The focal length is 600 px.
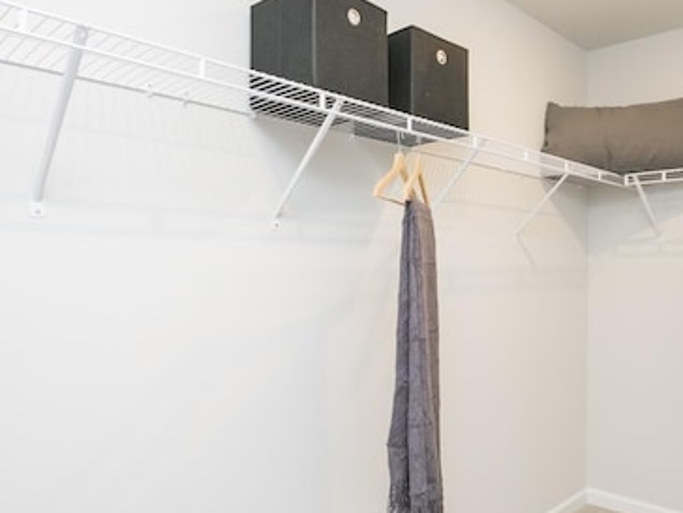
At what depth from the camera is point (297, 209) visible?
179cm

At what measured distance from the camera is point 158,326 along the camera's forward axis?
60.7 inches

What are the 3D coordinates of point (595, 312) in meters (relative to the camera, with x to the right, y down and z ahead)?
(1.29, 0.29, 2.91)

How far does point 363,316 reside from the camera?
1950mm

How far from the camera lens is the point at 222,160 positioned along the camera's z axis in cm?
164

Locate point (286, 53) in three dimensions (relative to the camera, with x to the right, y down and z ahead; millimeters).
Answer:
(-131, -503, 1536)

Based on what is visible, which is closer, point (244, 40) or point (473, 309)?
point (244, 40)

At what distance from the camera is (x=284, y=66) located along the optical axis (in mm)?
1539

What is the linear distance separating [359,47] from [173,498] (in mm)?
1209

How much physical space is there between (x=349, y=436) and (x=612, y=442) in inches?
65.4

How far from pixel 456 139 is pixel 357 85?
1.96 ft

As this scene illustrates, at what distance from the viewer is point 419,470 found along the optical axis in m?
1.56

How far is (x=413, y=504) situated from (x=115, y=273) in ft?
3.05

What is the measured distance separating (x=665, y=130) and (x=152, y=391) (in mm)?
2232

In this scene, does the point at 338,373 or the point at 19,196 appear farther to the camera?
the point at 338,373

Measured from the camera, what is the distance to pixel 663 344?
2662 millimetres

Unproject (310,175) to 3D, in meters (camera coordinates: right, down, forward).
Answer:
(-0.08, -0.24, 1.82)

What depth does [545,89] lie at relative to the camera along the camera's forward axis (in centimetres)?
270

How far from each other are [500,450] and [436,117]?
1.43 m

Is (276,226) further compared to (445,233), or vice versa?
(445,233)

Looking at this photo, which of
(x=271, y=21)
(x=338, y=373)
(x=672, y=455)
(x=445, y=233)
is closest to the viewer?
(x=271, y=21)

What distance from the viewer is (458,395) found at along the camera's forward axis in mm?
2272

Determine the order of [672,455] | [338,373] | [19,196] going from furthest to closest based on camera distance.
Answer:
[672,455] > [338,373] > [19,196]
